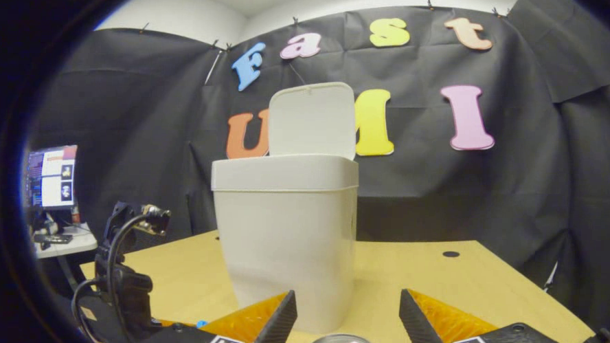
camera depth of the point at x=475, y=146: 0.575 m.
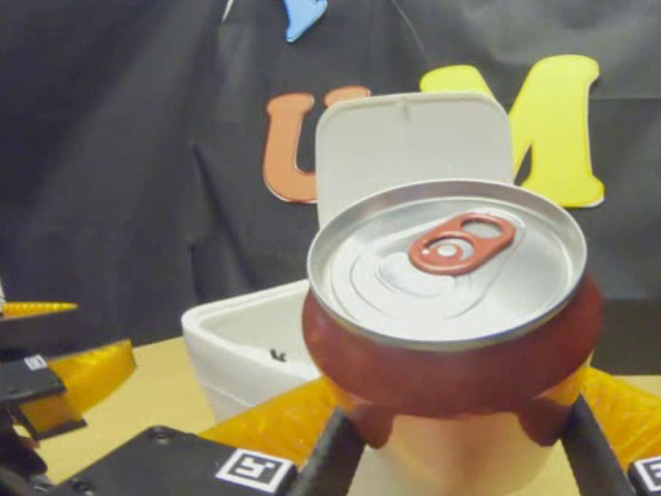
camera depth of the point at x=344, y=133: 0.377 m.
